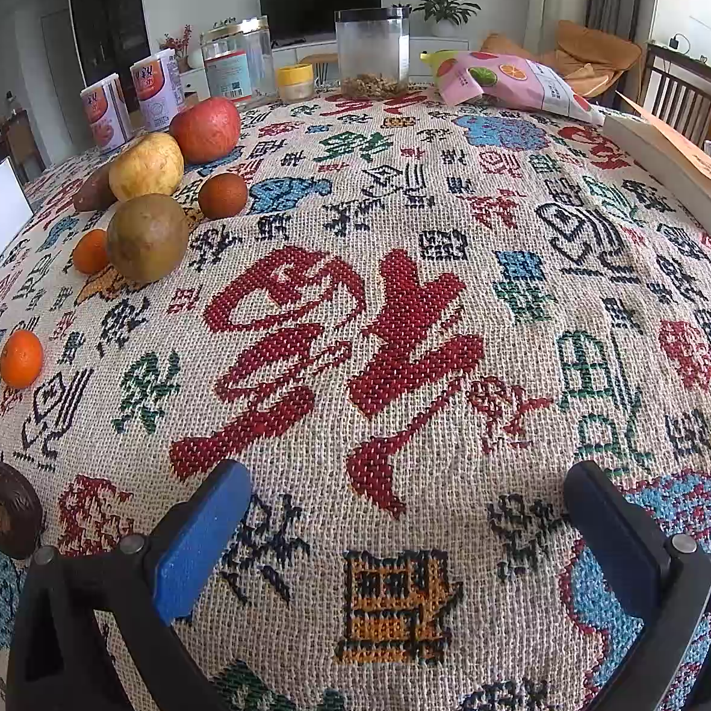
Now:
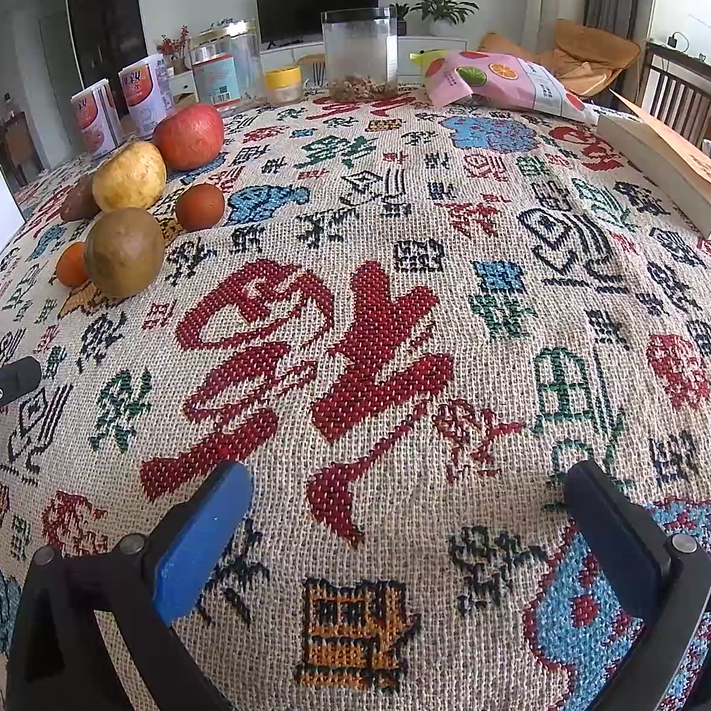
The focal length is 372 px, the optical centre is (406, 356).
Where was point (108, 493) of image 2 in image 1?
[134, 475]
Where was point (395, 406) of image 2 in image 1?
[430, 382]
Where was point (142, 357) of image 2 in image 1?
[169, 340]
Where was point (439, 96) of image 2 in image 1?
[451, 95]
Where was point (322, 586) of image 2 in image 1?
[365, 558]
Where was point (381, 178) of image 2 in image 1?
[401, 172]
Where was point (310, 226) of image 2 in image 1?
[337, 215]
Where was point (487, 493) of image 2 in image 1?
[521, 463]
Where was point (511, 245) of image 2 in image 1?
[530, 237]
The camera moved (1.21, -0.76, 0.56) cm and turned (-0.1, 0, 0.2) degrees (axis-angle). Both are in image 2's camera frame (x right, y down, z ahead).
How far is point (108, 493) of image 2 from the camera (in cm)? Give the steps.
Same point in image 1: (134, 475)
Lens distortion: too large to triangulate
Estimated depth ~ 9.9 cm
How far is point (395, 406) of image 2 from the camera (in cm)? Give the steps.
Same point in image 1: (430, 382)
Lens distortion: small
With the camera's turn undone = (430, 382) rotated by (0.1, 0, -0.2) degrees = (430, 381)
Shift in x = 430 - 395 = 35 px
Pixels from centre = 430 - 406 = 24 px
Depth = (focal length * move right - pixels from centre * move ahead) / shift = (372 * 1.21 - 24 * 0.56) / 35 = (450.12 - 13.44) / 35 = 436.68 / 35 = 12.5 cm
